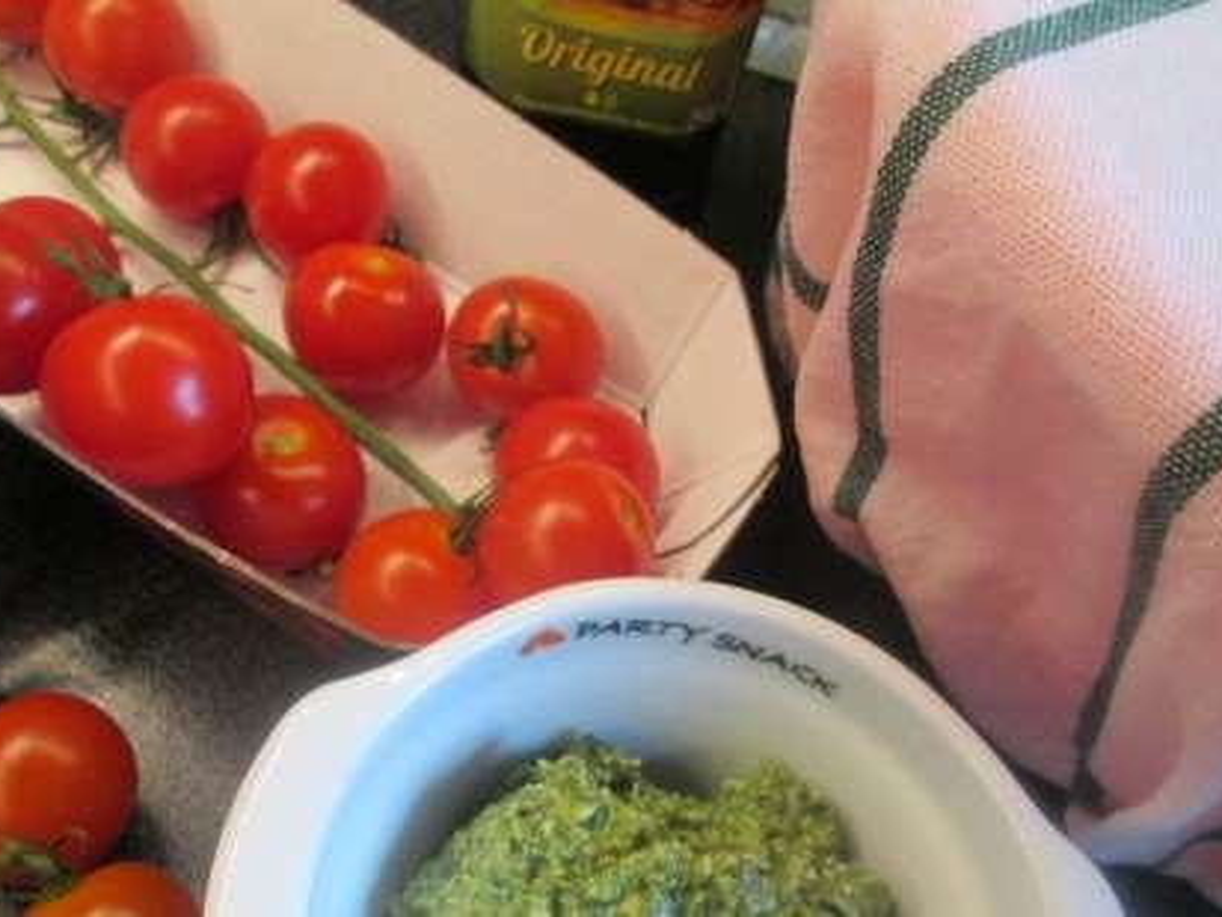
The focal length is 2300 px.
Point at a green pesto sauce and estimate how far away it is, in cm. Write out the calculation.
Location: (645, 847)
Edge pixels: (425, 865), (882, 882)
Span in the image = sqrt((882 - 425)**2 + (882 - 865)**2) = 457 px
True span ~ 5.0 cm
Distance from the camera = focal length * true span / span in the image = 2300 * 5.0 / 457 = 25.2 cm
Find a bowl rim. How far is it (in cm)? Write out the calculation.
Location: (704, 597)
Edge pixels: (295, 704), (1006, 767)
Span in the image = sqrt((1006 - 295)**2 + (767 - 704)**2) = 714 px
True span ~ 7.5 cm
Distance from the camera = focal length * true span / span in the image = 2300 * 7.5 / 714 = 24.2 cm
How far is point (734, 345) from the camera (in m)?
0.336
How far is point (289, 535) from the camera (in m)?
0.324
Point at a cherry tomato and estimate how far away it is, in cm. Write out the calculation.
Location: (149, 393)
Edge pixels: (43, 369), (250, 411)
Span in the image = sqrt((250 - 43)**2 + (411 - 369)**2) = 211 px
True span ~ 2.9 cm
Distance from the camera = focal length * true span / span in the image = 2300 * 2.9 / 211 = 31.6 cm
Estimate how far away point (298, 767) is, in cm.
23.6
